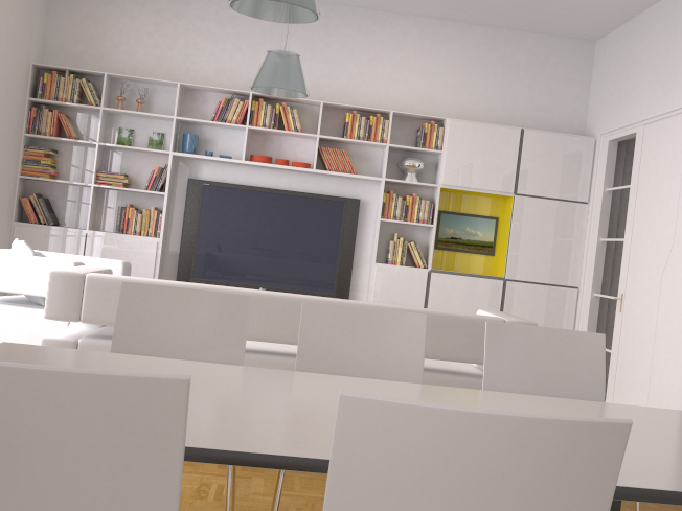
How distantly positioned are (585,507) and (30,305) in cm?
552

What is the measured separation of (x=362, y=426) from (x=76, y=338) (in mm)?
3836

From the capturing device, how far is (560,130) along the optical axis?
9.28 metres

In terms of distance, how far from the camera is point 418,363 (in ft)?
11.3

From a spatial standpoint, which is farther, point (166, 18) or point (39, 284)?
point (166, 18)

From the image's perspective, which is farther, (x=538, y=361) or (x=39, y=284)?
(x=39, y=284)

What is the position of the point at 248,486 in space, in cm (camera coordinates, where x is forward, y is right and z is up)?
(430, -42, -106)

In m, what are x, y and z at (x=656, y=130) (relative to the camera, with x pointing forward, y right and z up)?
(7.42, 2.57, 1.02)

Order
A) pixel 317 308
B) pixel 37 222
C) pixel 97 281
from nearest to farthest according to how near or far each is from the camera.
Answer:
pixel 317 308, pixel 97 281, pixel 37 222

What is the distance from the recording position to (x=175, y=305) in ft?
11.3

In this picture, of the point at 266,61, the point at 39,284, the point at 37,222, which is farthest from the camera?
the point at 37,222

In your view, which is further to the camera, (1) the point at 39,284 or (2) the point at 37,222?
(2) the point at 37,222

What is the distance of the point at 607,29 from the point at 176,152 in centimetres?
430

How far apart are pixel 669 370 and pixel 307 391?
4.72m

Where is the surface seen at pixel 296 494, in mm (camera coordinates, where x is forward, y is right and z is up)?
(4237, -200, -1088)

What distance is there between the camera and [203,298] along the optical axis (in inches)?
137

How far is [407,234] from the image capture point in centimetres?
912

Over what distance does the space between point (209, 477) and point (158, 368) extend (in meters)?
1.73

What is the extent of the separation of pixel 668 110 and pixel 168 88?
4620 millimetres

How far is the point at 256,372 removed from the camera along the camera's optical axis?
294 centimetres

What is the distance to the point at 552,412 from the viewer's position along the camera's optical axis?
2783 millimetres

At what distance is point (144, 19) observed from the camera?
904 centimetres

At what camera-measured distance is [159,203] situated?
8.98m
